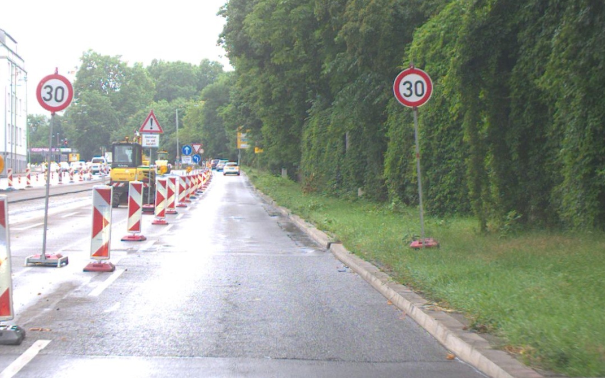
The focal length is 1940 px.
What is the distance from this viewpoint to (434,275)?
23.0 meters

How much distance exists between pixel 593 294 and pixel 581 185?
44.1 feet

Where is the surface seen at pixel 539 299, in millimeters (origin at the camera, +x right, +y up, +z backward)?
(2197, -1015, -18010)

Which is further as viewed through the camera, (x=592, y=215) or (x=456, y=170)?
(x=456, y=170)

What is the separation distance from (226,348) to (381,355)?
1.31m

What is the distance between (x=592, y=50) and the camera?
29.0 m

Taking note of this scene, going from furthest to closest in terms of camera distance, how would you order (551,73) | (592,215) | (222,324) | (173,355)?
(551,73), (592,215), (222,324), (173,355)

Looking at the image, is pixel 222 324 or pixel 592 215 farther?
pixel 592 215

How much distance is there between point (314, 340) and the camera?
17442 millimetres

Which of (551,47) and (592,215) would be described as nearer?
(592,215)

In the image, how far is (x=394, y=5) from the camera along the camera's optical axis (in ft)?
167

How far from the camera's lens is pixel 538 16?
33.4 meters

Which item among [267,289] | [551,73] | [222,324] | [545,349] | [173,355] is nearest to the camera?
[545,349]

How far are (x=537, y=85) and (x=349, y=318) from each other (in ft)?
45.1

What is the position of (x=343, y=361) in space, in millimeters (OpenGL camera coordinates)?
(335, -1383, -15646)

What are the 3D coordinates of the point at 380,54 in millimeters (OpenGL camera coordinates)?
(2102, 3591, -52114)

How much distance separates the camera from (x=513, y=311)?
1718 cm

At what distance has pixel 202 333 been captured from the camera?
1796 centimetres

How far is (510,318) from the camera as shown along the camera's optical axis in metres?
17.1

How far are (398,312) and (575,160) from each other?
12460 mm

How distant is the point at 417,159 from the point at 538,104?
19110mm

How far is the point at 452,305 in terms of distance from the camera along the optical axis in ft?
66.1

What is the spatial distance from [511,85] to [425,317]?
45.5 ft
